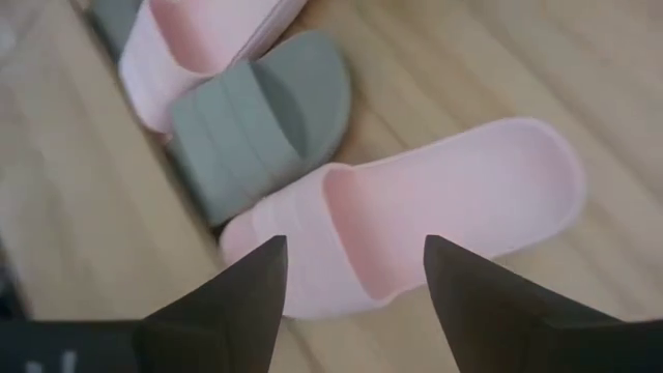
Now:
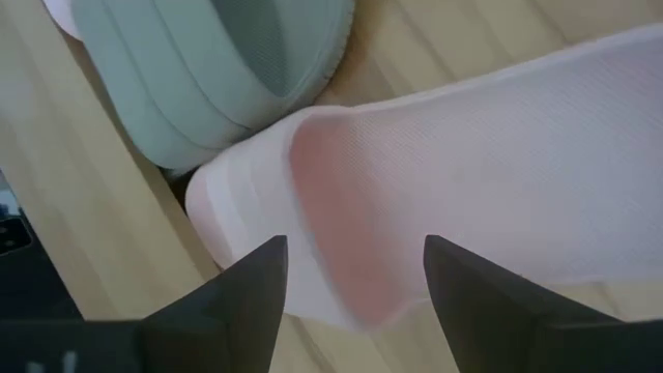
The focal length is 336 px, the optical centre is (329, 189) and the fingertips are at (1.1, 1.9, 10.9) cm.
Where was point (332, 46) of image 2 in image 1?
[342, 127]
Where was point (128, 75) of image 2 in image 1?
[207, 150]
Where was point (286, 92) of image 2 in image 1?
[307, 158]
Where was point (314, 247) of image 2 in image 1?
[347, 254]
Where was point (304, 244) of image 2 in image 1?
[342, 254]
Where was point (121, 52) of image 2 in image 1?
[204, 136]
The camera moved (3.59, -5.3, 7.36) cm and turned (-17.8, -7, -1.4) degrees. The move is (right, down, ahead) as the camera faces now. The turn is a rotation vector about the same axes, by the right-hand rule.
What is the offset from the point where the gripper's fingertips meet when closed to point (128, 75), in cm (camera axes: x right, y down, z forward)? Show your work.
Match in image 1: (207, 150)
Lens distortion: small
With the camera's turn undone = (207, 150) rotated by (17.8, 7, 1.4) degrees = (246, 37)
Disparity in x = 246 − 128 = 118 px
Pixels from centre = 246 − 329 = -83 px
Depth = (focal length × move right − pixels from centre × move ahead) / disparity = (336 × 3.59 − (-83) × 7.36) / 118 = (1206.24 − (-610.88)) / 118 = 1817.12 / 118 = 15.4 cm
Right of the camera = (x − centre x) × depth / focal length = (128 − 329) × 15.4 / 336 = -9.2 cm
Down from the camera = (y − centre y) × depth / focal length = (75 − 189) × 15.4 / 336 = -5.2 cm
From the fingertips = (right, down, depth) − fingertips = (-9.2, -5.2, 15.4) − (1.1, 1.9, 10.9) = (-10.3, -7.1, 4.5) cm
Is that point where the fingertips would close? no
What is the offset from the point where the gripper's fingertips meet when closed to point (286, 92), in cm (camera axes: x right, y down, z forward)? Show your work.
Match in image 1: (307, 158)
Lens distortion: small
With the camera's turn undone = (307, 158) rotated by (17.8, 7, 1.4) degrees = (351, 46)
Disparity in x = 351 − 286 = 65 px
Pixels from centre = 351 − 329 = 22 px
Depth = (focal length × move right − pixels from centre × move ahead) / disparity = (336 × 3.59 − 22 × 7.36) / 65 = (1206.24 − 161.92) / 65 = 1044.32 / 65 = 16.1 cm
Right of the camera = (x − centre x) × depth / focal length = (286 − 329) × 16.1 / 336 = -2.1 cm
Down from the camera = (y − centre y) × depth / focal length = (92 − 189) × 16.1 / 336 = -4.6 cm
From the fingertips = (right, down, depth) − fingertips = (-2.1, -4.6, 16.1) − (1.1, 1.9, 10.9) = (-3.2, -6.5, 5.2) cm
Is that point where the fingertips would close? no
